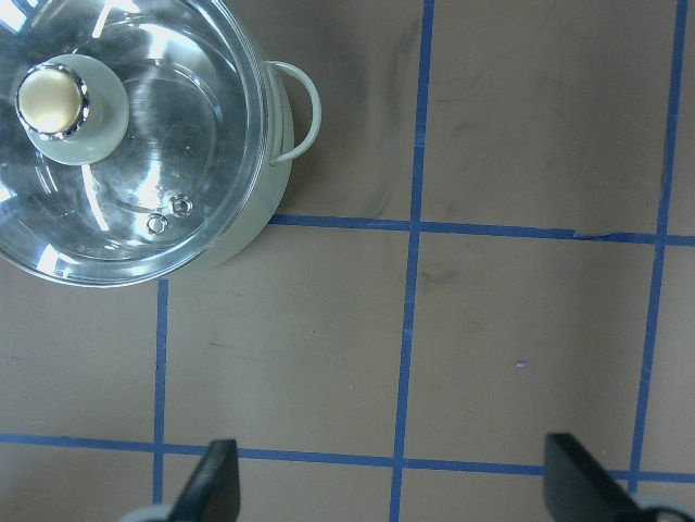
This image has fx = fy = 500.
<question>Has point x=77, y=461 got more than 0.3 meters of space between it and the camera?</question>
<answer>yes</answer>
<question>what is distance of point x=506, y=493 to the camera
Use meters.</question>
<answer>Approximately 0.505 meters.</answer>
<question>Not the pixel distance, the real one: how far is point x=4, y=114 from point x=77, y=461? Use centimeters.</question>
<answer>It's about 34.8 centimeters.</answer>
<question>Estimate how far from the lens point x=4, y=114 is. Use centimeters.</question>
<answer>Looks like 36.5 centimeters.</answer>
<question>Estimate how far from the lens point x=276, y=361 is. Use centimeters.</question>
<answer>Around 49.9 centimeters.</answer>
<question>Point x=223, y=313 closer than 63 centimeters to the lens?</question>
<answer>yes</answer>
